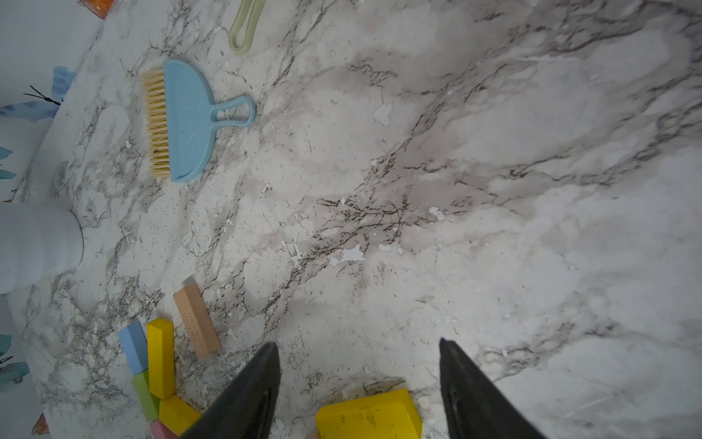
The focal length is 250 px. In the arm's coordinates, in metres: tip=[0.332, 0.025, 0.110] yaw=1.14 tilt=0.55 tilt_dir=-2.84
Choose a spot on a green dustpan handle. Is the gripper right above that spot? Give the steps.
Green dustpan handle: pixel (244, 29)
Spot straight below the gripper: (405, 279)
Offset right in the image ≈ -0.154 m
Offset up in the image ≈ 0.206 m
Image right, in the arm's axes = (cos(yaw), sin(yaw)) = (cos(1.14), sin(1.14)) = (0.418, 0.909)
Image up, in the arm's axes = (-sin(yaw), cos(yaw)) = (-0.909, 0.418)
Move = offset right × image right + offset up × image up = -0.154 × (0.418, 0.909) + 0.206 × (-0.909, 0.418) = (-0.252, -0.054) m
Target = tip + move = (0.332, 0.025) + (-0.252, -0.054) = (0.080, -0.029) m
Length of the move = √((-0.252)² + (-0.054)²) = 0.258 m
Lined up (within 0.02 m)? 0.258 ≥ 0.02, so no
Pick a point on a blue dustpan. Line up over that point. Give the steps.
Blue dustpan: pixel (189, 118)
Spot straight below the gripper: (405, 279)
Offset right in the image ≈ -0.229 m
Offset up in the image ≈ 0.138 m
Image right, in the arm's axes = (cos(yaw), sin(yaw)) = (cos(1.14), sin(1.14)) = (0.418, 0.909)
Image up, in the arm's axes = (-sin(yaw), cos(yaw)) = (-0.909, 0.418)
Move = offset right × image right + offset up × image up = -0.229 × (0.418, 0.909) + 0.138 × (-0.909, 0.418) = (-0.221, -0.150) m
Target = tip + move = (0.332, 0.025) + (-0.221, -0.150) = (0.111, -0.125) m
Length of the move = √((-0.221)² + (-0.150)²) = 0.267 m
Lined up before moving (within 0.02 m)? 0.267 ≥ 0.02, so no
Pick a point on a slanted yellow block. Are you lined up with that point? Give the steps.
Slanted yellow block: pixel (158, 358)
Spot straight below the gripper: (405, 279)
Offset right in the image ≈ -0.303 m
Offset up in the image ≈ -0.127 m
Image right, in the arm's axes = (cos(yaw), sin(yaw)) = (cos(1.14), sin(1.14)) = (0.418, 0.909)
Image up, in the arm's axes = (-sin(yaw), cos(yaw)) = (-0.909, 0.418)
Move = offset right × image right + offset up × image up = -0.303 × (0.418, 0.909) + (-0.127) × (-0.909, 0.418) = (-0.011, -0.329) m
Target = tip + move = (0.332, 0.025) + (-0.011, -0.329) = (0.321, -0.304) m
Length of the move = √((-0.011)² + (-0.329)²) = 0.329 m
Lined up (within 0.02 m)? 0.329 ≥ 0.02, so no
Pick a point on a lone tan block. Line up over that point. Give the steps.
Lone tan block: pixel (197, 320)
Spot straight below the gripper: (405, 279)
Offset right in the image ≈ -0.227 m
Offset up in the image ≈ -0.068 m
Image right, in the arm's axes = (cos(yaw), sin(yaw)) = (cos(1.14), sin(1.14)) = (0.418, 0.909)
Image up, in the arm's axes = (-sin(yaw), cos(yaw)) = (-0.909, 0.418)
Move = offset right × image right + offset up × image up = -0.227 × (0.418, 0.909) + (-0.068) × (-0.909, 0.418) = (-0.033, -0.235) m
Target = tip + move = (0.332, 0.025) + (-0.033, -0.235) = (0.299, -0.210) m
Length of the move = √((-0.033)² + (-0.235)²) = 0.237 m
Lined up before moving (within 0.02 m)? 0.237 ≥ 0.02, so no
